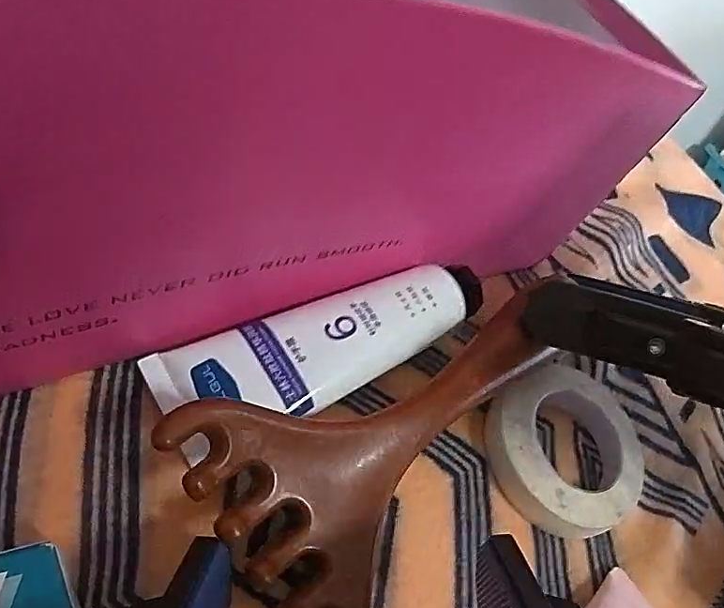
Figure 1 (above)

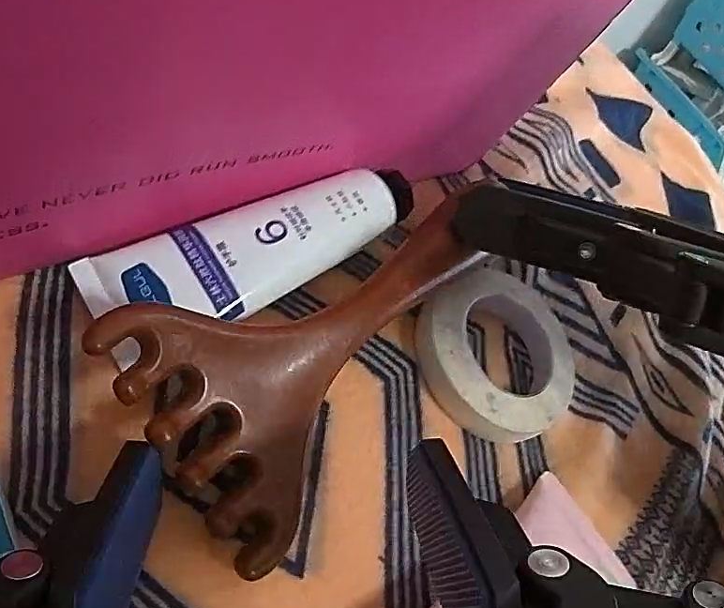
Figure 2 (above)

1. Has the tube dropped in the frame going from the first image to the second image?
no
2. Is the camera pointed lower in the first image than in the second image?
no
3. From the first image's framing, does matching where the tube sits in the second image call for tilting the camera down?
yes
